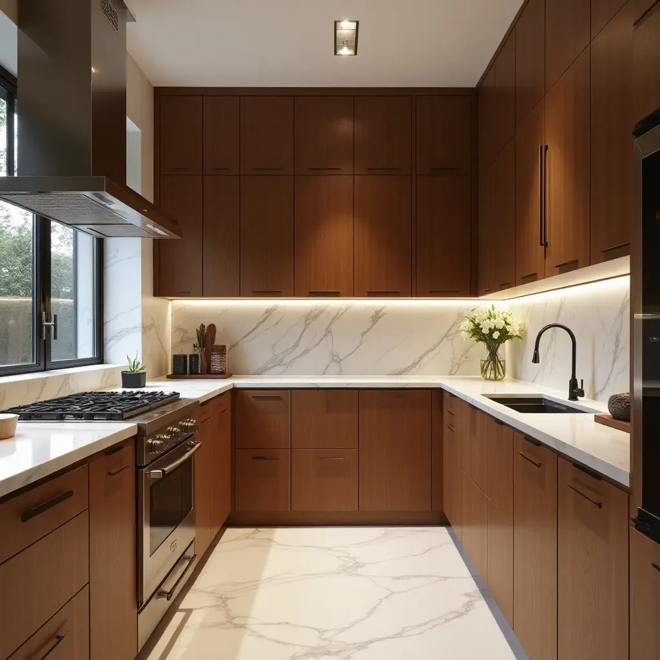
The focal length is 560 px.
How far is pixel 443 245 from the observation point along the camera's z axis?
384 cm

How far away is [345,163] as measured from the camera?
12.6 feet

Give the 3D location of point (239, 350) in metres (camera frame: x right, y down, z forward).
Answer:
(-0.68, 0.15, 4.18)

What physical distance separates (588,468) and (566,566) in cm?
34

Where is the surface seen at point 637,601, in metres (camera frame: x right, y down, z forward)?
(0.68, 0.60, 1.24)

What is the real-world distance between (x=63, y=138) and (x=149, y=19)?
1.10 metres

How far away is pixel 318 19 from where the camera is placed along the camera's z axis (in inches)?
116

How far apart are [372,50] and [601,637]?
10.2 ft

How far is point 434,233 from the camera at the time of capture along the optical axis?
3848 millimetres

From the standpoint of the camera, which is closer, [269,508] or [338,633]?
[338,633]

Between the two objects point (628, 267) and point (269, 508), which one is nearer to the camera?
point (628, 267)

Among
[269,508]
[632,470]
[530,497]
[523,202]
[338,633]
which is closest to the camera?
[632,470]

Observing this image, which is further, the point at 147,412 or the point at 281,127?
the point at 281,127

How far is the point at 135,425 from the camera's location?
2006mm

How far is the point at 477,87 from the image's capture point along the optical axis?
3812mm

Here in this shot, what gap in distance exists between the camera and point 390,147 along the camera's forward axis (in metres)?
3.85

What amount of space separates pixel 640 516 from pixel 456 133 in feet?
10.4

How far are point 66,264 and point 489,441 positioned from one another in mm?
2466

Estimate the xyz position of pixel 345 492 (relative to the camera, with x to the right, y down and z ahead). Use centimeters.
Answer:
(10, 104, 359)

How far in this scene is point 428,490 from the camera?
3.59m

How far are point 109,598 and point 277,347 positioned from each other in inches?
99.1

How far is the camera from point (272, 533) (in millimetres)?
3510

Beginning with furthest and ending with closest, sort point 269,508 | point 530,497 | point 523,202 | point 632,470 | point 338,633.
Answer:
point 269,508 > point 523,202 > point 338,633 > point 530,497 > point 632,470
